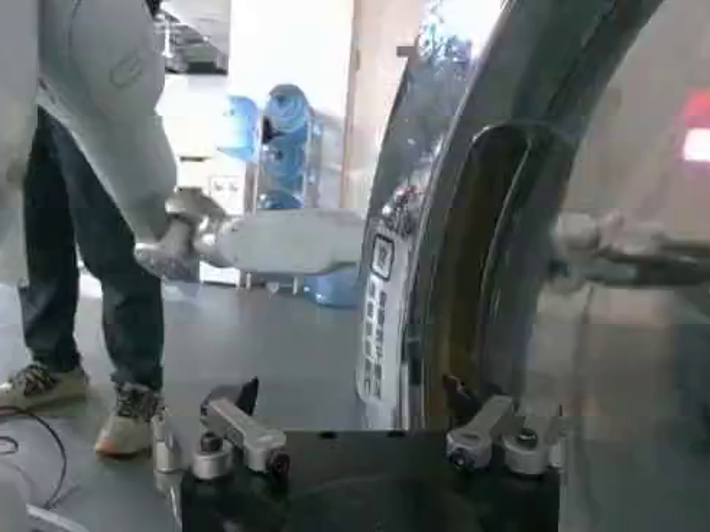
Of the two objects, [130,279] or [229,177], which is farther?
[229,177]

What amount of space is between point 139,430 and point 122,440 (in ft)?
0.143

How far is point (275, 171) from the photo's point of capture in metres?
3.277

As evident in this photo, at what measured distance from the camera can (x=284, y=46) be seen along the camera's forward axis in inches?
136.02

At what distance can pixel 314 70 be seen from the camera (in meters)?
3.448

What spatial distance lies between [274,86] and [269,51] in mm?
455

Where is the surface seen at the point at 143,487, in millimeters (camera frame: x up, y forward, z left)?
(-480, 1001, 458)

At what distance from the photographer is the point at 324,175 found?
137.54 inches

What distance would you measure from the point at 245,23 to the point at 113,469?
329.4 centimetres

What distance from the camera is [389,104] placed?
3.404 meters

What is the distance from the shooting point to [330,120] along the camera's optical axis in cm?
346.4

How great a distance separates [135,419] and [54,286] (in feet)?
1.487

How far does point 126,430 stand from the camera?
1.109 m

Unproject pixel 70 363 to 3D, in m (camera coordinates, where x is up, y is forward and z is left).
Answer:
(-0.283, 1.343, 0.830)

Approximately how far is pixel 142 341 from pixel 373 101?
2.674 metres

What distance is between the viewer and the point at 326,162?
3.487m

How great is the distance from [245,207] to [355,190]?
79.3 cm

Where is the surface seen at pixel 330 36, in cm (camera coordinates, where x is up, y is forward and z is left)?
(162.8, 342.0, 17.9)

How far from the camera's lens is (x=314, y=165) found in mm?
3478
